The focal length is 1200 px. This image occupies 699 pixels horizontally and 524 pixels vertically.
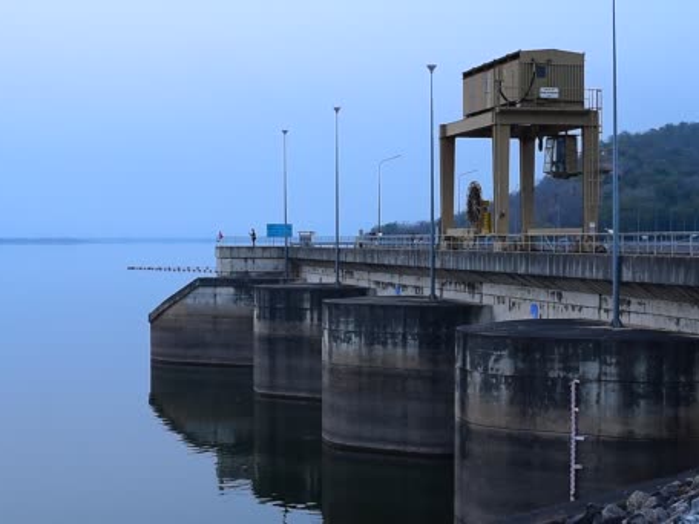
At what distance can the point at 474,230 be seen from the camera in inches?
1879

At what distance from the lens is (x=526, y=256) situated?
3363 centimetres

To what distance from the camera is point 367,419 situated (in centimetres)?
3795

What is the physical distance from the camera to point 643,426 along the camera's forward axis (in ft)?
81.2

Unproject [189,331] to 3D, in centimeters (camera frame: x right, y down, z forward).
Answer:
(-827, 360, 6187)

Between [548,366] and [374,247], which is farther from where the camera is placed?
[374,247]

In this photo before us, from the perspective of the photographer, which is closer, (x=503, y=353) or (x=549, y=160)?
(x=503, y=353)

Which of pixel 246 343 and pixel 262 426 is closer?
pixel 262 426

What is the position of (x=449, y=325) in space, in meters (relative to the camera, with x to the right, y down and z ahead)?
(3.11, 1.97, 37.29)

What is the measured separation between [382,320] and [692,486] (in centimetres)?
2091

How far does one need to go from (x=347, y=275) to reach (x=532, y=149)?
46.0ft

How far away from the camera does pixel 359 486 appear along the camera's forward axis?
35.6 meters

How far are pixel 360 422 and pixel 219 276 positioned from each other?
97.4ft

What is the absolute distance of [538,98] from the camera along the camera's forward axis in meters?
42.0

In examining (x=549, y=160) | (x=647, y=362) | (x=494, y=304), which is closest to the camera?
(x=647, y=362)

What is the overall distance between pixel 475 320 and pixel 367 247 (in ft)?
68.4

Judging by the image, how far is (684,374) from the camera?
80.7 ft

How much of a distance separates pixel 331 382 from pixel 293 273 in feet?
91.9

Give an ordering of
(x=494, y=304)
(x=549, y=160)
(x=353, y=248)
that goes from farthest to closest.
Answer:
(x=353, y=248) → (x=549, y=160) → (x=494, y=304)

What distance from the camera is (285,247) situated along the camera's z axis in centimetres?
6609

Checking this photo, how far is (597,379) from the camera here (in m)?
25.2

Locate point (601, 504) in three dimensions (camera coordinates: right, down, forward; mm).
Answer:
(3753, 3616, 17924)

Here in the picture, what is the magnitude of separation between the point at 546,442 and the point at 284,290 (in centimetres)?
2579
